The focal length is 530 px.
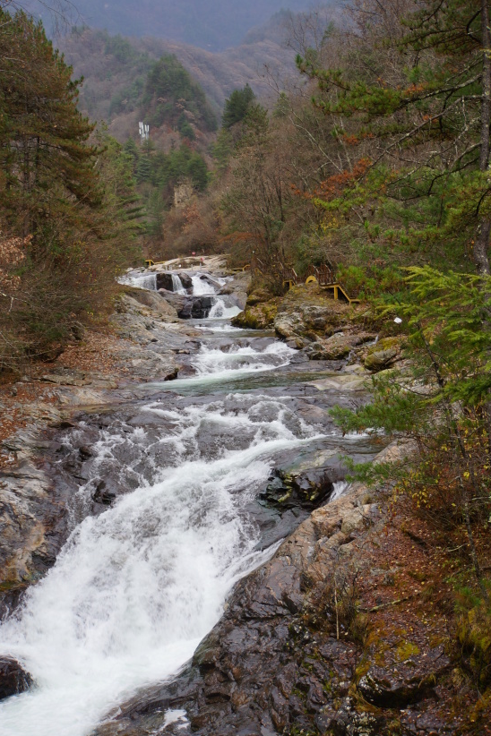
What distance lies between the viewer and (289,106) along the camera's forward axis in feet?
89.3

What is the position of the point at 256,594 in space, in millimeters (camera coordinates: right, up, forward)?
(127, -2603, 6158)

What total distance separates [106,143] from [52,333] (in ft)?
74.9

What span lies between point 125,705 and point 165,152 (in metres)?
72.2

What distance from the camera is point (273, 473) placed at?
8.64m

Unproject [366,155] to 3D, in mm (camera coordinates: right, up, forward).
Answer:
(4789, 8413, 20773)

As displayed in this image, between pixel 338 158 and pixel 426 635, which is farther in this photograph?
pixel 338 158

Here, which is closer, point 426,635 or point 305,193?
point 426,635

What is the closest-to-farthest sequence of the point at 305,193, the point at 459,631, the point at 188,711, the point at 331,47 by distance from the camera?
the point at 459,631 → the point at 188,711 → the point at 305,193 → the point at 331,47

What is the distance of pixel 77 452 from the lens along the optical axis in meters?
9.52

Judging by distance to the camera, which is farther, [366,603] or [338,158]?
[338,158]

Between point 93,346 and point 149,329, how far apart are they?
14.4 ft

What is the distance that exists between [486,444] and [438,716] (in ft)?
7.48

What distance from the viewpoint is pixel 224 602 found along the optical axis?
663 cm

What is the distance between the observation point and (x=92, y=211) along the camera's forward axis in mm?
17091

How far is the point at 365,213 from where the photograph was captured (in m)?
16.6

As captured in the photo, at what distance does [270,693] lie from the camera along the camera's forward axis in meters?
5.03

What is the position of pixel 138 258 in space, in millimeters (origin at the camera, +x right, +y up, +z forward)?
(-5380, 5527, 26407)

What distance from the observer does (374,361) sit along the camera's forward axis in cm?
1364

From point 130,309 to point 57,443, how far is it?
12.5 m

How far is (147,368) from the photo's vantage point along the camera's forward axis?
1529 centimetres

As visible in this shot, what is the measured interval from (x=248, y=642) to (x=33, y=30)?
1607 centimetres

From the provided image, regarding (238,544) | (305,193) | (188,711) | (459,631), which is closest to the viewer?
(459,631)
